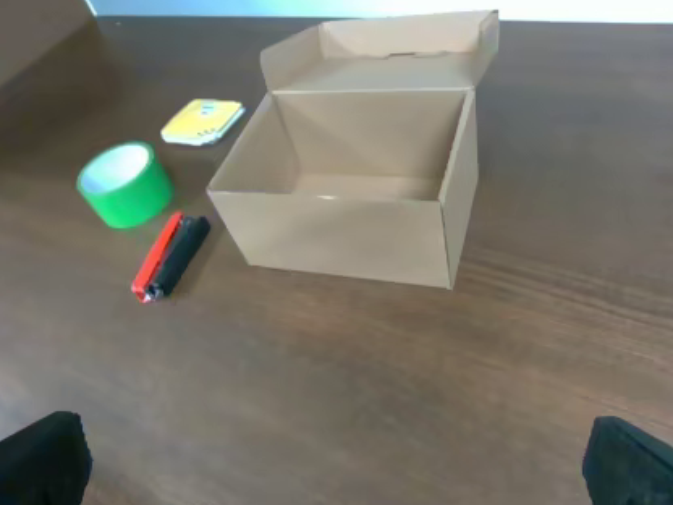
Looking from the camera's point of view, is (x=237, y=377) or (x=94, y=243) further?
(x=94, y=243)

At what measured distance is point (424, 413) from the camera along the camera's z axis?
14.48 inches

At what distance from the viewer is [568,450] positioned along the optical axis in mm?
330

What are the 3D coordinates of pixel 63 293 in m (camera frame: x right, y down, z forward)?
(-0.280, 0.042, 0.538)

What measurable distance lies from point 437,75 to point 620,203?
0.639ft

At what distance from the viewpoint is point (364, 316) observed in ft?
1.419

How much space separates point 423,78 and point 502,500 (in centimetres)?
34.9

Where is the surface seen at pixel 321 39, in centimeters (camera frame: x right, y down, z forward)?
(-1.7, -24.0, 58.9)

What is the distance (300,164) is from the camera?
562 millimetres

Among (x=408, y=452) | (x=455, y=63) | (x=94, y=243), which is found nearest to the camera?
(x=408, y=452)

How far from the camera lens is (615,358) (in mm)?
360

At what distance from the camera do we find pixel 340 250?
1.433 feet

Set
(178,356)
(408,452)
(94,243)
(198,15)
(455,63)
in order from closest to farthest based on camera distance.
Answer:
1. (408,452)
2. (178,356)
3. (455,63)
4. (94,243)
5. (198,15)

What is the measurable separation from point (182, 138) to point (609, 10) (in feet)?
1.782

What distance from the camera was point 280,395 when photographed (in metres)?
0.404

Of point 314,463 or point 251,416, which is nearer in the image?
point 314,463

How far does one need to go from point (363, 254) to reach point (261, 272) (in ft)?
0.367

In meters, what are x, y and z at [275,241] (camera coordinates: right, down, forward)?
(-0.053, -0.009, 0.461)

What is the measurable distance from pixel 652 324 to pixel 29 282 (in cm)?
58.8

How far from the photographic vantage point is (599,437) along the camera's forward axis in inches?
3.58

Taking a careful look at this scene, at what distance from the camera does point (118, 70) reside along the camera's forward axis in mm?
864

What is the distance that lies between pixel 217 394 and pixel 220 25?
27.27 inches

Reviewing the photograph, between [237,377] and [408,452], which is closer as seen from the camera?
[408,452]
